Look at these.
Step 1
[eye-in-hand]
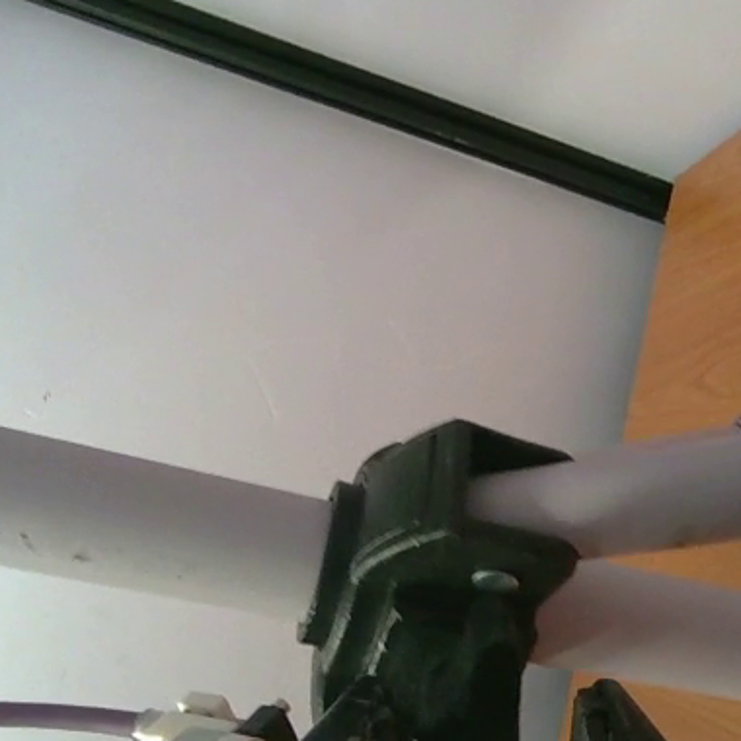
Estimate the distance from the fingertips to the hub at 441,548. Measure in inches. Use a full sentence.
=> The hub at 441,548 is located 0.8in from the end effector's fingertips.
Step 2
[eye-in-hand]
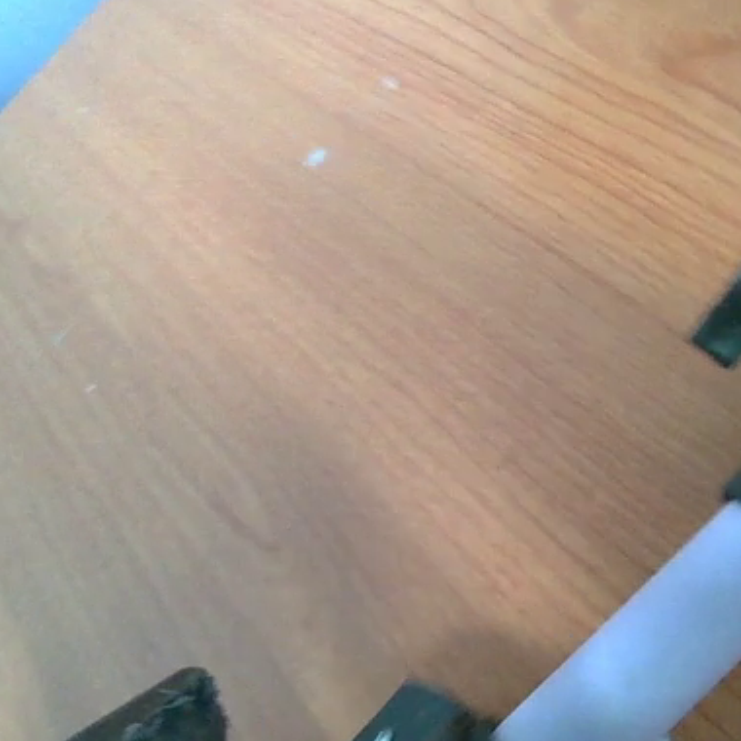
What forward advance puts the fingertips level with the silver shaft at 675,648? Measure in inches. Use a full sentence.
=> The remaining forward travel before the fingers are even with the silver shaft at 675,648 is 1.0in.
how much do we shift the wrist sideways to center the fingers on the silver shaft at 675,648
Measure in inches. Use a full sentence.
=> To line the gripper up with the silver shaft at 675,648, it needs to move 1.2in right.
